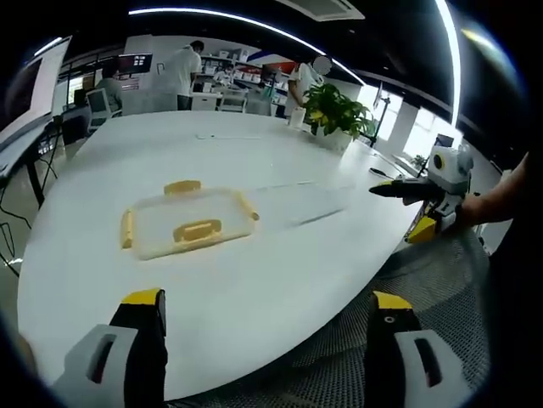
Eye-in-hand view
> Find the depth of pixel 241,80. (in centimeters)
460.5
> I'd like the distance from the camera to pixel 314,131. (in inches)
39.1
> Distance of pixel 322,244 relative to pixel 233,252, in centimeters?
14.0
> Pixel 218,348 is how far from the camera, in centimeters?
12.6
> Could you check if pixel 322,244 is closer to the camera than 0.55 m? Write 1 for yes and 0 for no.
1
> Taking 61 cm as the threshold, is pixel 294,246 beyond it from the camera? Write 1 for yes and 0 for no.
0
